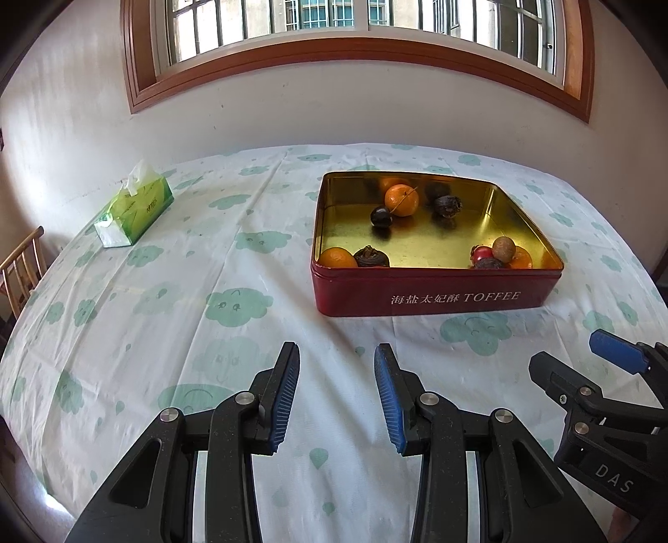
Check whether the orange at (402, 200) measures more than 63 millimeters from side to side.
No.
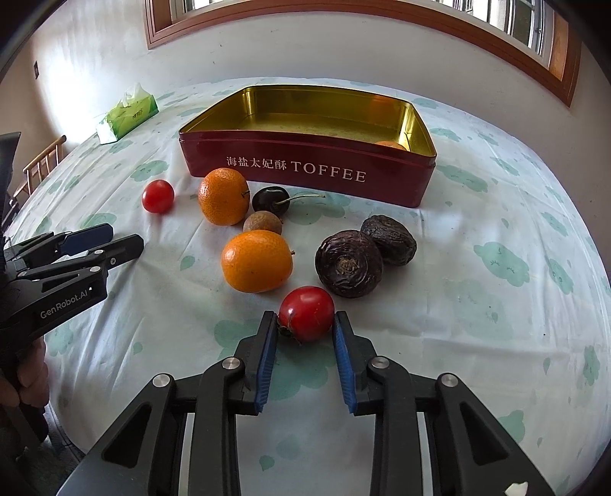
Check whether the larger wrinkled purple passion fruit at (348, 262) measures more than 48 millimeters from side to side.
No.
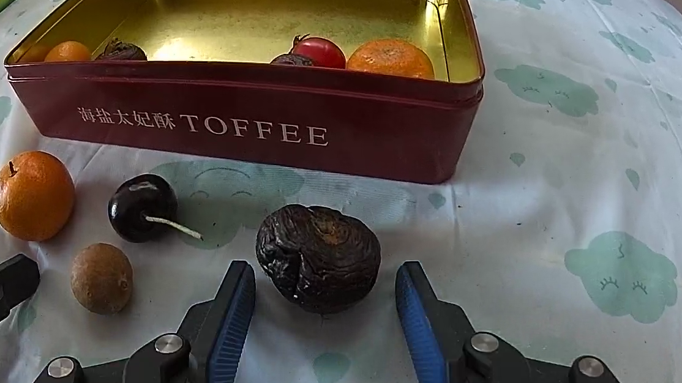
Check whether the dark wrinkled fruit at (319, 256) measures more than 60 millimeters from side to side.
No.
